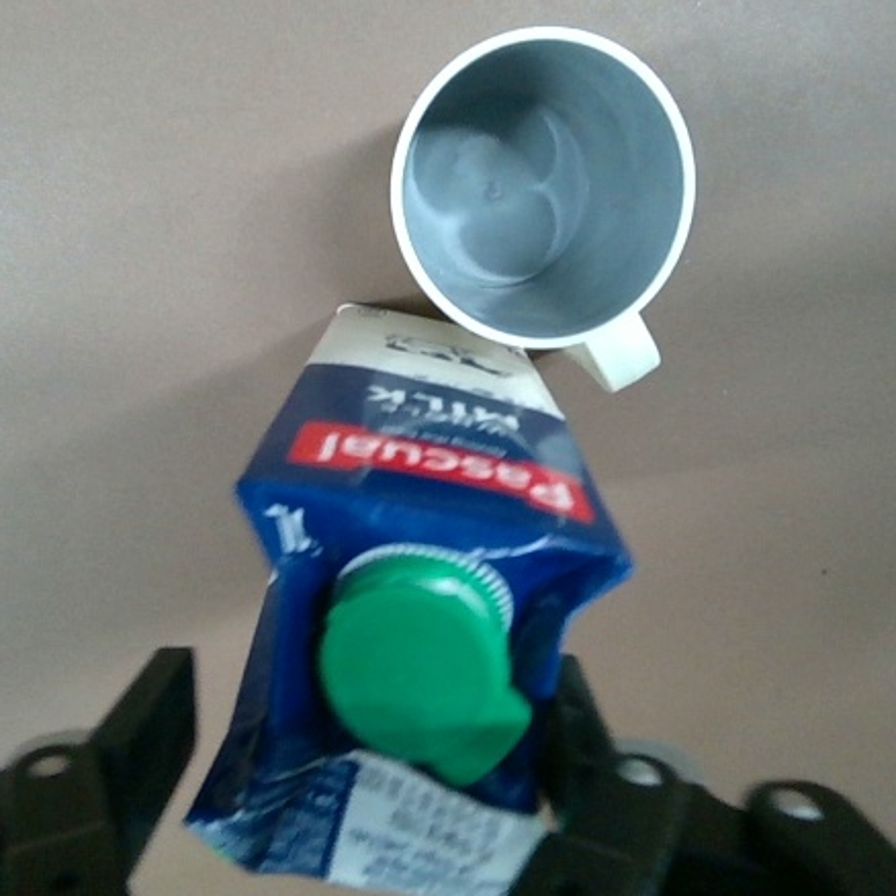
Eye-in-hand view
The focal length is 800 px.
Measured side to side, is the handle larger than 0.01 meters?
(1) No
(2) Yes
2
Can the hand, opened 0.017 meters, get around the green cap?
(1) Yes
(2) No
2
